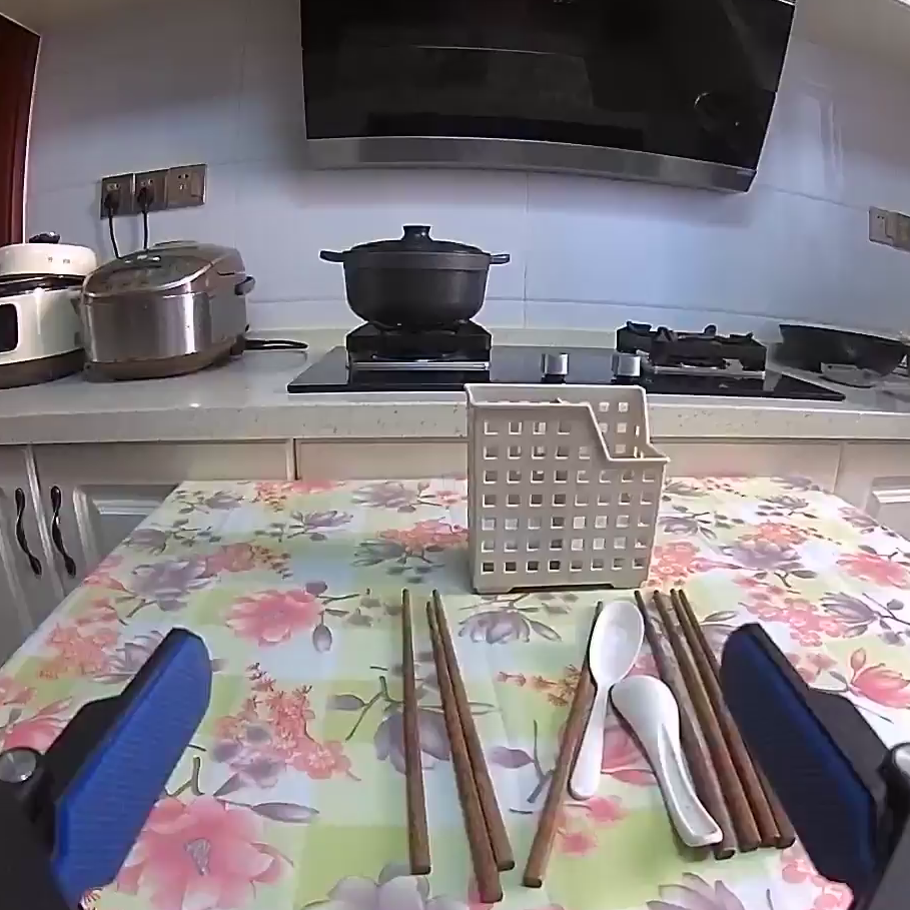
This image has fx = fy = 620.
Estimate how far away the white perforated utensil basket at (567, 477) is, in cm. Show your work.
Physical span ≈ 14.4 cm
Opposite edges: (469, 488), (661, 485)
Span in pixels = √((661 - 469)² + (488 - 485)²) = 192 px
Depth = focal length · physical span / span in pixels = 620 · 14.4 / 192 = 46.5 cm
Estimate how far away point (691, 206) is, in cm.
121.4
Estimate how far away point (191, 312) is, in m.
0.878
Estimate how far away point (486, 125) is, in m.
1.028
